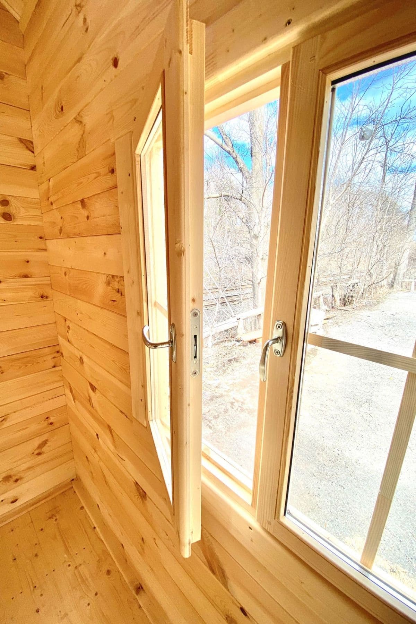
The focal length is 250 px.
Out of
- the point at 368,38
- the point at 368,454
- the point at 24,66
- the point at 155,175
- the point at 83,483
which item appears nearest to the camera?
the point at 368,38

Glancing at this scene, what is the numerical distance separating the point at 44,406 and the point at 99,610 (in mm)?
1122

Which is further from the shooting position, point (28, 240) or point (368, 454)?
point (28, 240)

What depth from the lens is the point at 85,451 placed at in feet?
5.47

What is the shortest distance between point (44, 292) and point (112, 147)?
45.2 inches

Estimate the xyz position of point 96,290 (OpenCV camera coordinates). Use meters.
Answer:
(-0.51, -0.10, 1.15)

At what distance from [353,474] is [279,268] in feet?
1.53

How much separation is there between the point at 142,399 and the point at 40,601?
1331mm

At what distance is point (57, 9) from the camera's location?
1.05 meters

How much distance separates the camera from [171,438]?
0.65 meters

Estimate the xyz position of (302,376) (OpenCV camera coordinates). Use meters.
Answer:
(0.21, 0.15, 0.58)

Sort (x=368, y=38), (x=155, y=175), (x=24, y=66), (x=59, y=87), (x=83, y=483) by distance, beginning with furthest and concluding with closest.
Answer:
(x=83, y=483)
(x=24, y=66)
(x=59, y=87)
(x=155, y=175)
(x=368, y=38)

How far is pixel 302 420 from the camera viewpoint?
602mm

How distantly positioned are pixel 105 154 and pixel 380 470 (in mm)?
1222

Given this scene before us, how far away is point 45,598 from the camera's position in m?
1.29

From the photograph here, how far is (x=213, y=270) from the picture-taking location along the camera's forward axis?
0.95 m

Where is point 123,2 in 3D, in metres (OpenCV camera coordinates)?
(-0.25, -0.92, 0.75)

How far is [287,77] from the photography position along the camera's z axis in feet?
1.65

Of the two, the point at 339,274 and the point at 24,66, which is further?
the point at 24,66

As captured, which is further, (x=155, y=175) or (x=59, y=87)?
(x=59, y=87)

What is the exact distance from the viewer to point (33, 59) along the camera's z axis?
1301 mm

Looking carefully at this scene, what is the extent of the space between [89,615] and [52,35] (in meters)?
2.69

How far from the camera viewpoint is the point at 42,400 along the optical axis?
5.66 ft
